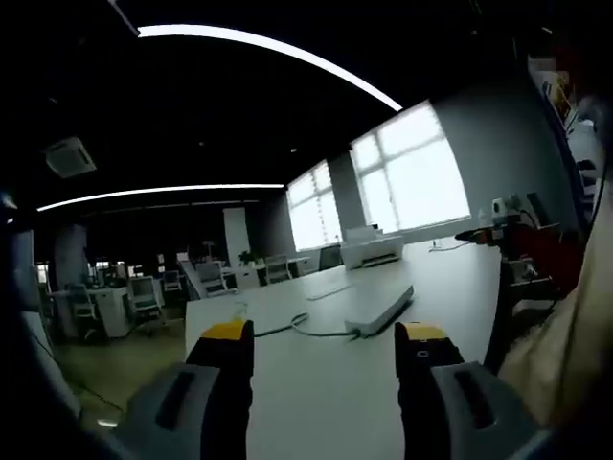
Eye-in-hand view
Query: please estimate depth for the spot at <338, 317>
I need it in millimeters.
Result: Around 467mm
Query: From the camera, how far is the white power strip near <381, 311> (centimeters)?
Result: Around 36.2cm
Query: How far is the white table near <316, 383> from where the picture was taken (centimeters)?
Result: Around 21.1cm
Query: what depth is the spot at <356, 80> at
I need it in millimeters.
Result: Around 1722mm
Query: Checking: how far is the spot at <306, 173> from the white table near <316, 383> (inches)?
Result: Around 180.5in
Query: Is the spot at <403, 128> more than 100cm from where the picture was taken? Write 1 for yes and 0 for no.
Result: 1
